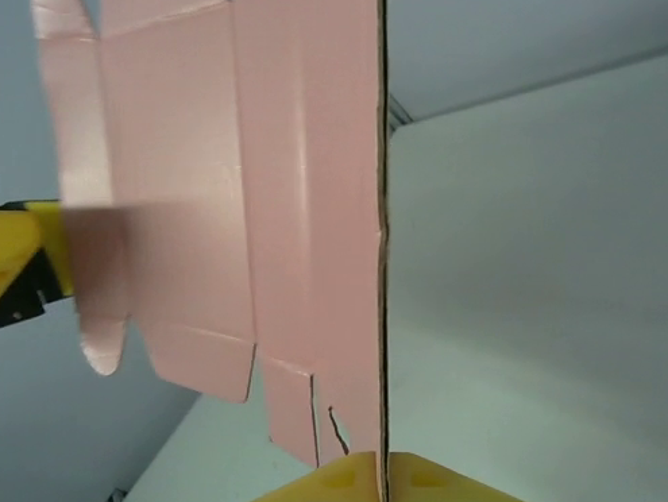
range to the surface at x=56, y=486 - 726 mm.
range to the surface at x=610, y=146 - 443 mm.
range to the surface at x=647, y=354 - 296 mm.
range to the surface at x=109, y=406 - 722 mm.
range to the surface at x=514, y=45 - 584 mm.
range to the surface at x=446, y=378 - 411 mm.
